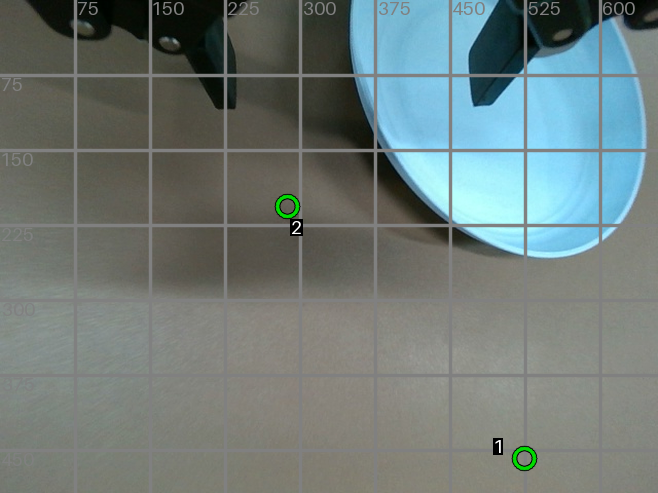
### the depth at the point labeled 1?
221 mm

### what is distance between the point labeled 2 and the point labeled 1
193 mm

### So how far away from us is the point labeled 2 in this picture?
184 mm

